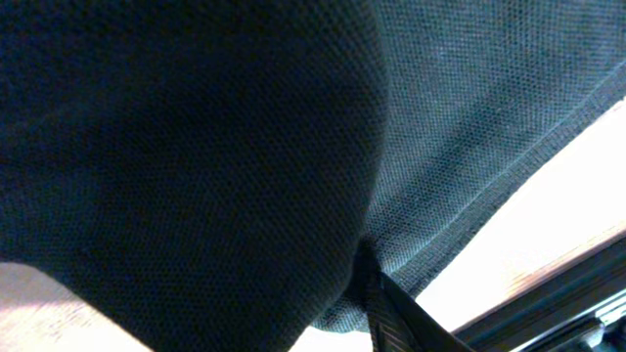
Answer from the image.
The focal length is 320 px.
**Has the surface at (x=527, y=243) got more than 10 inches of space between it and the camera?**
Nope.

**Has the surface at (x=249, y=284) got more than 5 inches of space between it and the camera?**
Nope.

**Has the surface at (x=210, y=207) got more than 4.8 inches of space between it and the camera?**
Nope.

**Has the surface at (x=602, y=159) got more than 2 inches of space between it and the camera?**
Yep.

